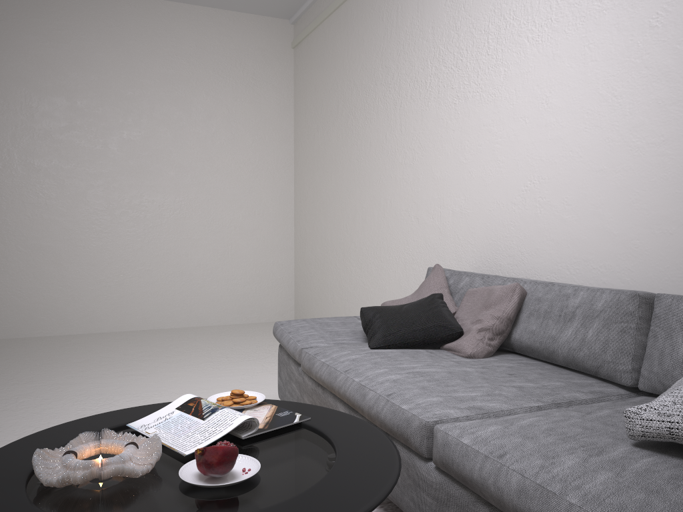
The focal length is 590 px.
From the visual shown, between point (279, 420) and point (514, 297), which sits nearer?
point (279, 420)

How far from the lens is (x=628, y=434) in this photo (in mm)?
1358

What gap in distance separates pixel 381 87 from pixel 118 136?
275 centimetres

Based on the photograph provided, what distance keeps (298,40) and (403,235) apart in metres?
3.00

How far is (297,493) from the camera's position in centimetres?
116

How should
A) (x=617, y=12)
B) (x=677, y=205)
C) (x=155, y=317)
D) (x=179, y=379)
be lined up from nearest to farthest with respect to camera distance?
(x=677, y=205) → (x=617, y=12) → (x=179, y=379) → (x=155, y=317)

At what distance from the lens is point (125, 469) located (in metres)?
1.17

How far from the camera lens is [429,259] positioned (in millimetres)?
3827

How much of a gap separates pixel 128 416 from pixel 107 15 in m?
5.08

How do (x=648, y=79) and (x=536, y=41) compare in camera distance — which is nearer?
(x=648, y=79)

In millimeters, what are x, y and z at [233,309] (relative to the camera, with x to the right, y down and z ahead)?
(-1372, 544, 6141)

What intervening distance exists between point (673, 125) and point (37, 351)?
4.71 m

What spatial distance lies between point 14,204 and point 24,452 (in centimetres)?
468

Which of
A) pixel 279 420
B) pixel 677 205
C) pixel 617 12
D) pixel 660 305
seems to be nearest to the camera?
pixel 279 420

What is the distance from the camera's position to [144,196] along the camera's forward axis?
226 inches

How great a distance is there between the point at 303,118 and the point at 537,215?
3708mm

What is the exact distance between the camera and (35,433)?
1.47 m

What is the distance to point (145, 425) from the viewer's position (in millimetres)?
1522

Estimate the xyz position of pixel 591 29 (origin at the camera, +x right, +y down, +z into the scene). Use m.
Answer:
(0.98, -0.99, 2.57)

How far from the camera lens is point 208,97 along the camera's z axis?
596cm

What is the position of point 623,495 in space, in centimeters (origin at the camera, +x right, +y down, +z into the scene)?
(49, 46, 113)

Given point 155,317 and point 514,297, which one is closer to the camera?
point 514,297

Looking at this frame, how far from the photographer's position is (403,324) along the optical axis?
2.53 meters
